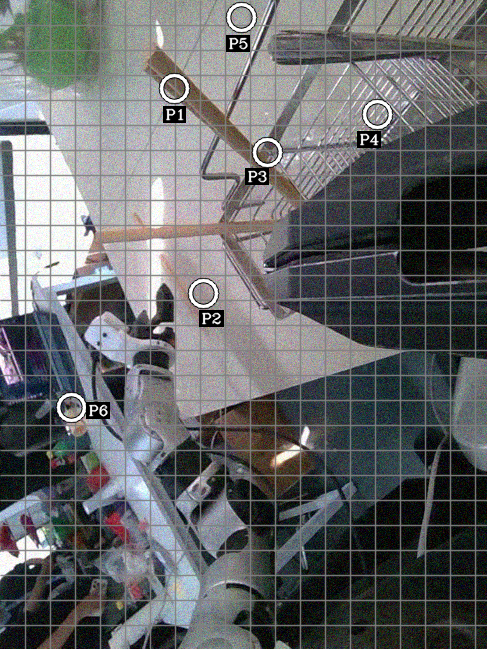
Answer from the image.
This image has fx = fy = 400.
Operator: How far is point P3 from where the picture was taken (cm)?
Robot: 22.8 centimeters
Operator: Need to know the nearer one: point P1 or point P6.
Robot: point P1
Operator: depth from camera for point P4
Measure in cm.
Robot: 30.7 centimeters
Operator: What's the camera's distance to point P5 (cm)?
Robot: 37.9 centimeters
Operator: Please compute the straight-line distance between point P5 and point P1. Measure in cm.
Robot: 29.1 centimeters
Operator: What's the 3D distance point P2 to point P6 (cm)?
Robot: 111.6 centimeters
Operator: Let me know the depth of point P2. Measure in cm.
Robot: 57.8 centimeters
